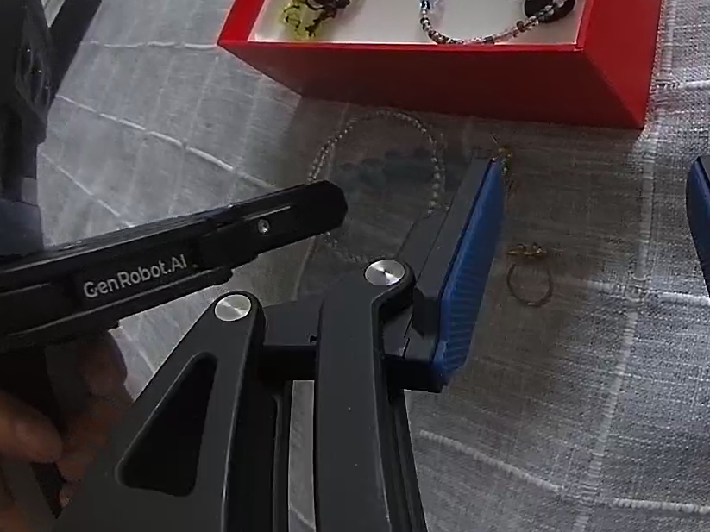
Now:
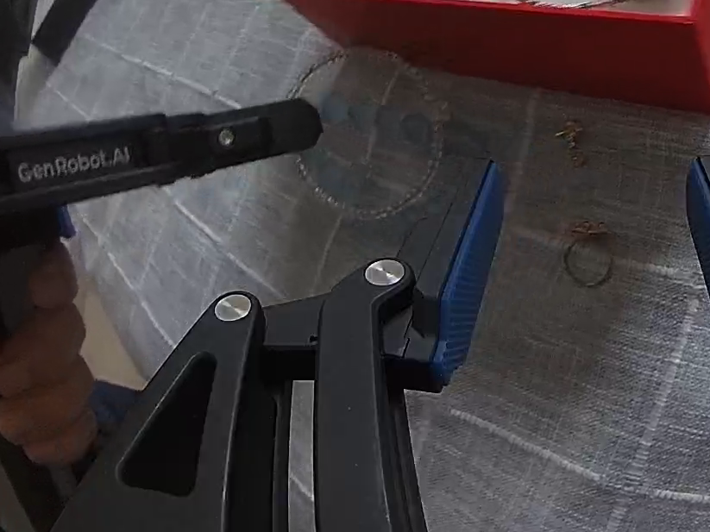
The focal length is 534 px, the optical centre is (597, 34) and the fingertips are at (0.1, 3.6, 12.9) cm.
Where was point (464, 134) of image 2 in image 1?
[409, 167]
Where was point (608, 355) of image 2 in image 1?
[555, 371]
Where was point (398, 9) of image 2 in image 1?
[331, 55]
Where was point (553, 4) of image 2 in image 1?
[460, 40]
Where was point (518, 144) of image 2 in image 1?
[456, 172]
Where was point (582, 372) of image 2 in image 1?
[533, 389]
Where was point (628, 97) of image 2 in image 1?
[553, 118]
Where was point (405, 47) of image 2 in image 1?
[343, 90]
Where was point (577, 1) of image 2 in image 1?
[484, 34]
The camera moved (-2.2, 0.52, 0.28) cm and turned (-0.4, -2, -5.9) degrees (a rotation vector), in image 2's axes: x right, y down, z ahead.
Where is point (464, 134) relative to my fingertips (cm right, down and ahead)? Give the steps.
Match in image 1: (409, 167)
Lens distortion: too large to triangulate
Depth ≈ 19.6 cm
Right of the camera ≈ -5.1 cm
Down from the camera ≈ 3.8 cm
Offset = (right, down, depth) − fingertips = (-5.1, 3.8, 19.6) − (0.1, 3.6, 12.9) = (-5.2, 0.2, 6.7) cm
Between the fingers? no
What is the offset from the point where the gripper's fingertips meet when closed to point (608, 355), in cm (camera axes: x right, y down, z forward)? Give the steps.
Match in image 1: (555, 371)
Lens distortion: too large to triangulate
Depth ≈ 14.0 cm
Right of the camera ≈ 0.3 cm
Down from the camera ≈ 9.7 cm
Offset = (right, down, depth) − fingertips = (0.3, 9.7, 14.0) − (0.1, 3.6, 12.9) = (0.2, 6.1, 1.1) cm
Between the fingers? no
